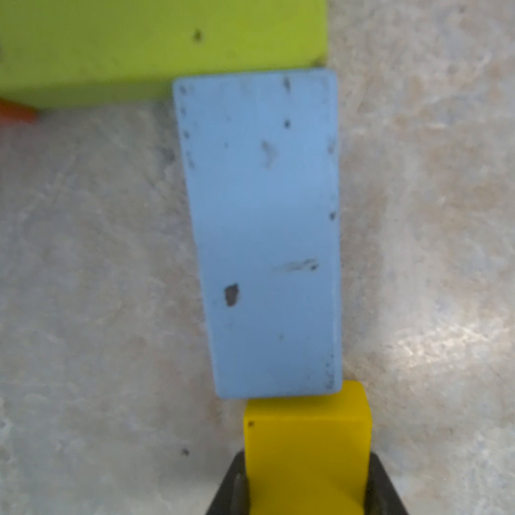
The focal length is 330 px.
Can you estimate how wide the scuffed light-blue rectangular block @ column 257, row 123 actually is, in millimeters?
28

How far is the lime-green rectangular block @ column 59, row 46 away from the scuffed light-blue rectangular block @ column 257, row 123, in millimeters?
34

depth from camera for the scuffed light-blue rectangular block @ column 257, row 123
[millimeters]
58

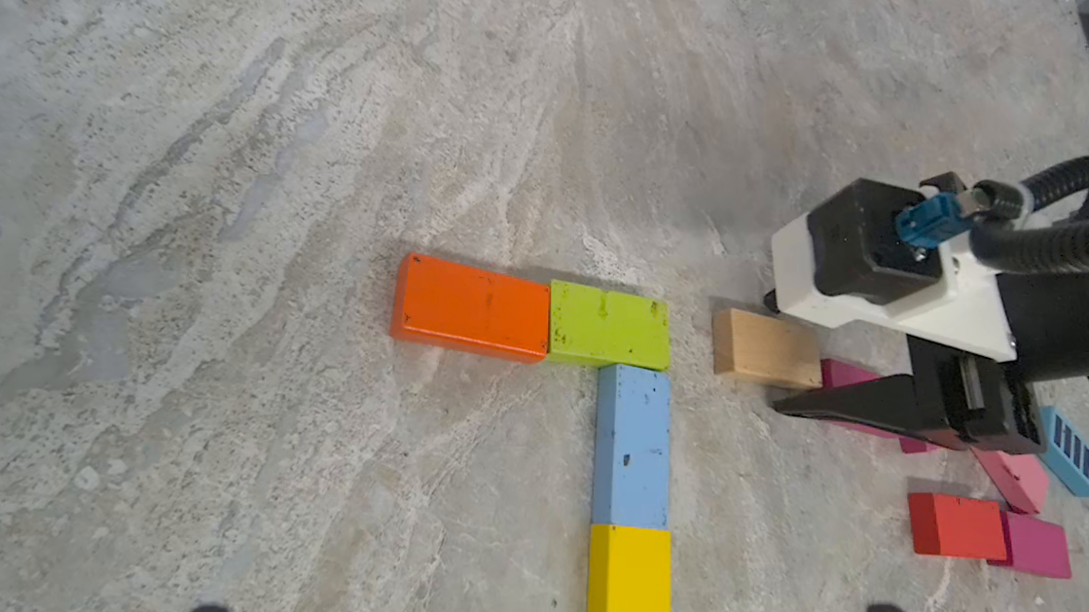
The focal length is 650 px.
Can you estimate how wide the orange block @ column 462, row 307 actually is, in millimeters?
30

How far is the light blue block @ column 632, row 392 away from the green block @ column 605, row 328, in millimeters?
27

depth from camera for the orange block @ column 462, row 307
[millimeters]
248

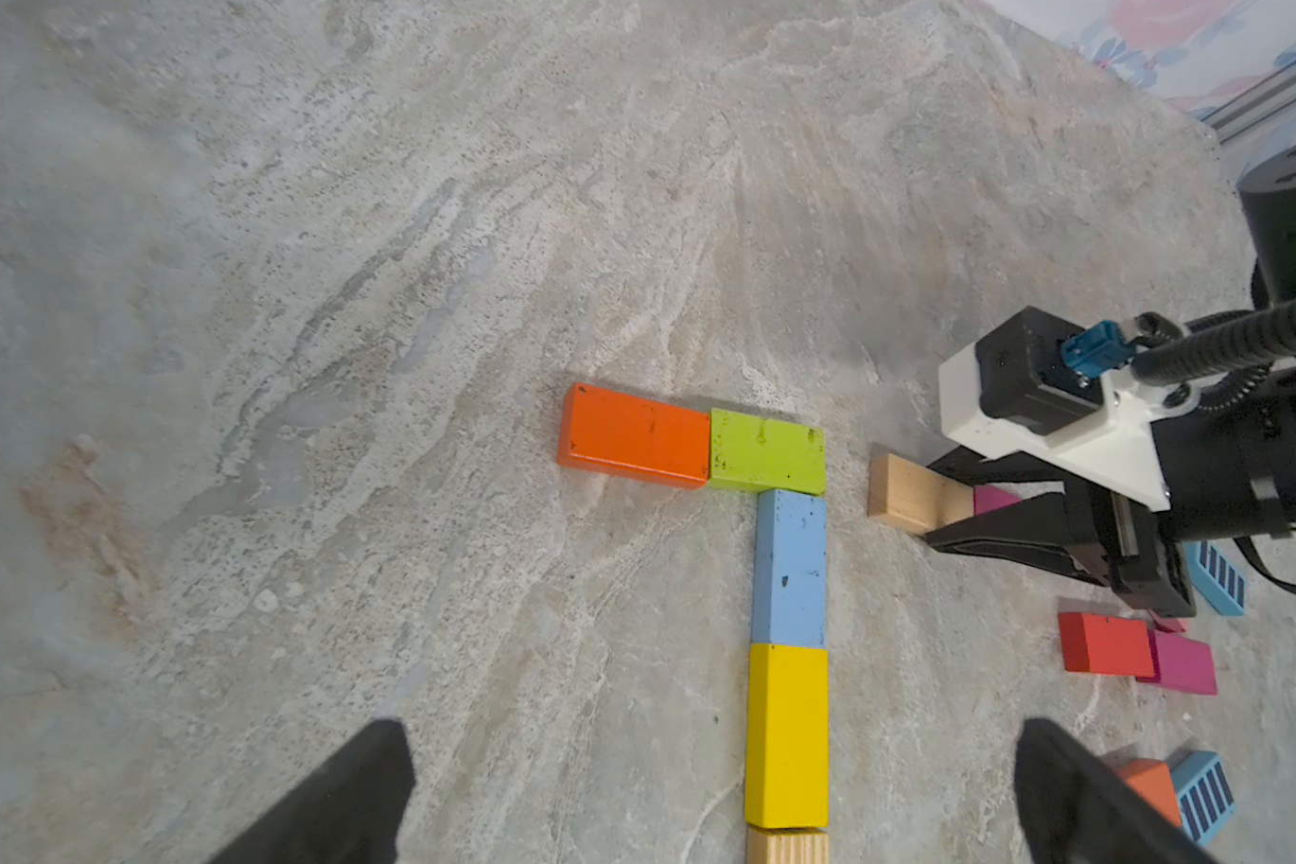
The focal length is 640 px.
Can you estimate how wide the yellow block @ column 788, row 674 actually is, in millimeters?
33

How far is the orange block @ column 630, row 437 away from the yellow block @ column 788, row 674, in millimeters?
109

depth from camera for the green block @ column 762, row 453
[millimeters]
278

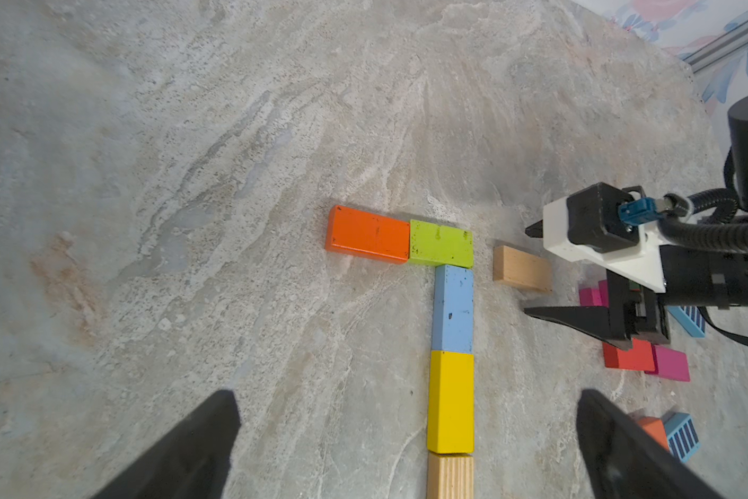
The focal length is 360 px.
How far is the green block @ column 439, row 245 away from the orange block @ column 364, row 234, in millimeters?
64

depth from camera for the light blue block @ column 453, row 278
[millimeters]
283

